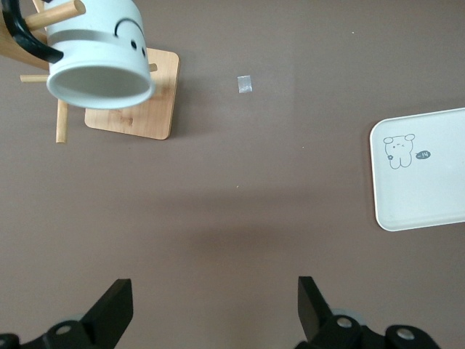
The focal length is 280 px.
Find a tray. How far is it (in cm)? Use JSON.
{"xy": [417, 149], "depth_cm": 53.3}
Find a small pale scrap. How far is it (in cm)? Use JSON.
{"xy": [244, 81], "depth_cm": 52.2}
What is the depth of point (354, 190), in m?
0.546
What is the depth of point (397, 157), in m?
0.535
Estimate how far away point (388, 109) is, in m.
0.525
